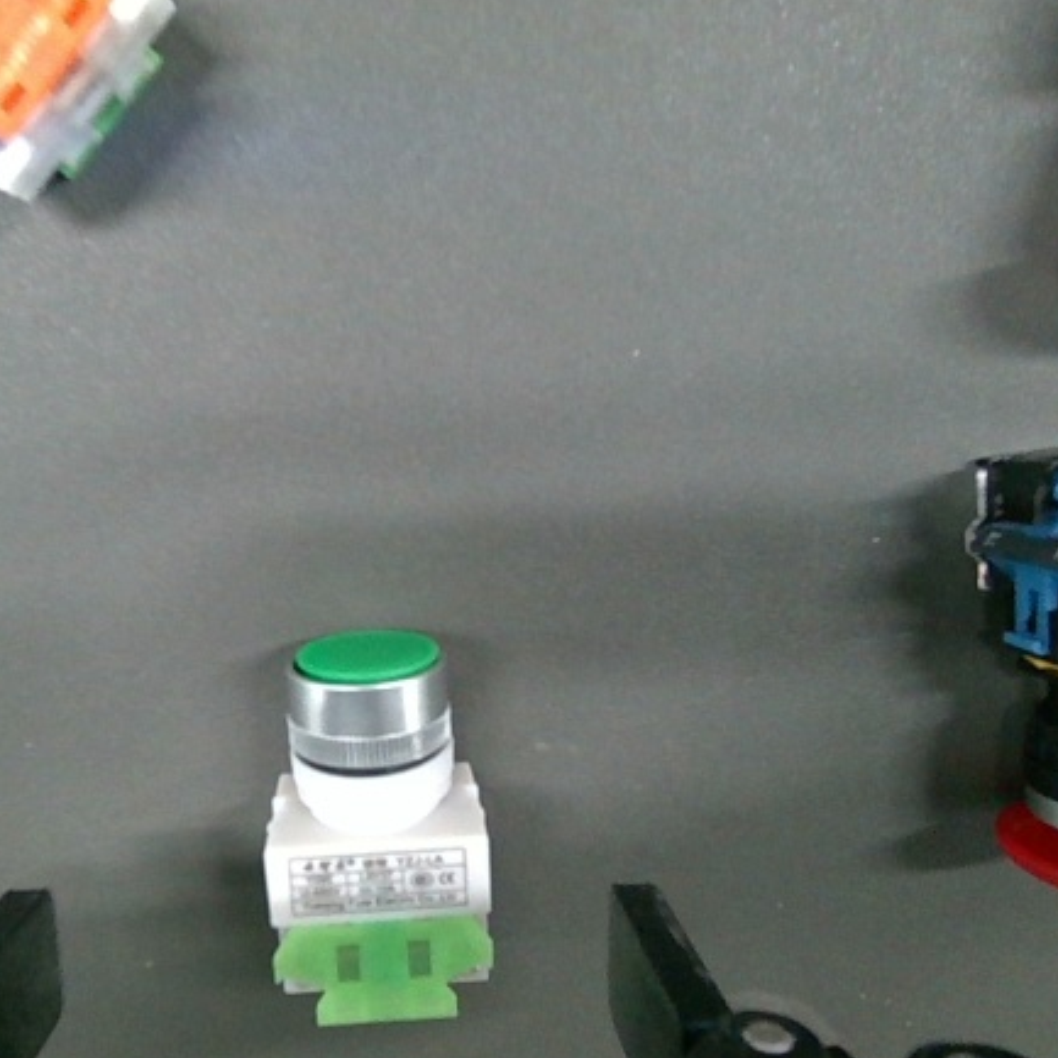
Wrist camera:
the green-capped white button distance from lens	15.5 cm
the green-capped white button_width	3.7 cm
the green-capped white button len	6.6 cm
